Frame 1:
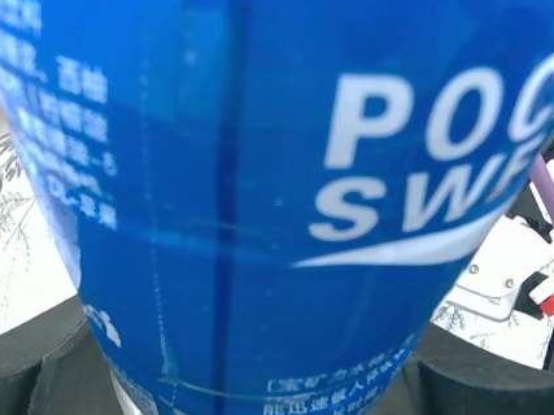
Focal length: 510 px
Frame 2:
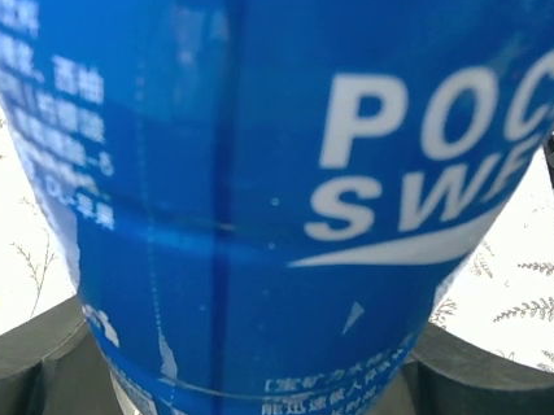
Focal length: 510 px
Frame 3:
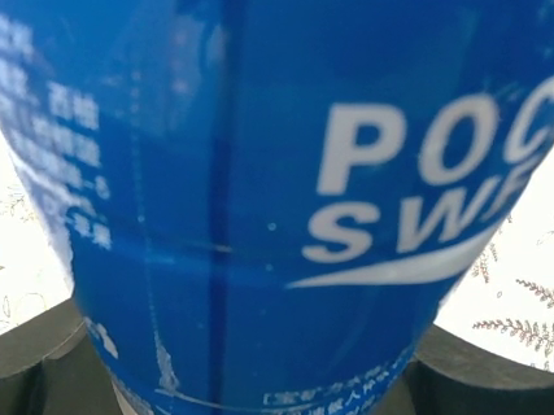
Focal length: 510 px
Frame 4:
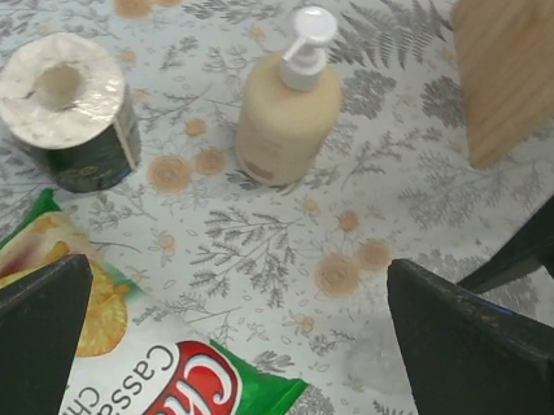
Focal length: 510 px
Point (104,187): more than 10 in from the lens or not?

yes

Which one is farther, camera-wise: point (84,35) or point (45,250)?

point (84,35)

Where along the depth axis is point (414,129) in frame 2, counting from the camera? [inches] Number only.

1.7

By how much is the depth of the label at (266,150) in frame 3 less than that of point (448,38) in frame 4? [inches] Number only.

21.2

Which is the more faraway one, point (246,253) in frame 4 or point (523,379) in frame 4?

point (246,253) in frame 4

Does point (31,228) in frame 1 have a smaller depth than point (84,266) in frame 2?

no

